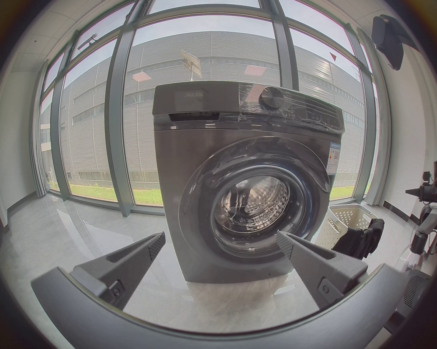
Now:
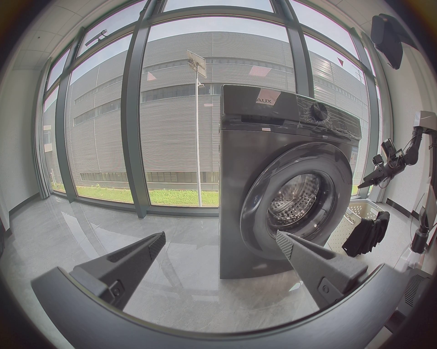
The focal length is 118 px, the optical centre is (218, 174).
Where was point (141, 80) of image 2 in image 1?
[125, 83]
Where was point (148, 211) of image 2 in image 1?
[132, 210]
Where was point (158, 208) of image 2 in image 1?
[142, 207]
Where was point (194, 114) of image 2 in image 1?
hidden
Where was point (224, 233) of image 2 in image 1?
[173, 235]
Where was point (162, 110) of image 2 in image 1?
[144, 112]
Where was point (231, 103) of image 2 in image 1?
[161, 102]
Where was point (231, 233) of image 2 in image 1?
[181, 236]
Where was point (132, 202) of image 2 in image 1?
[116, 201]
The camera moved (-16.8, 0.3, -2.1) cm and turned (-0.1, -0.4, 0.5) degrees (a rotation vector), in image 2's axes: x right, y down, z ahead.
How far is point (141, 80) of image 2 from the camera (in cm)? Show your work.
Same point in image 1: (125, 83)
Lens distortion: too large to triangulate
Estimated depth: about 76.3 cm
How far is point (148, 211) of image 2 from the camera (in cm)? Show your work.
Same point in image 1: (132, 210)
Lens distortion: too large to triangulate
Estimated depth: about 104.3 cm
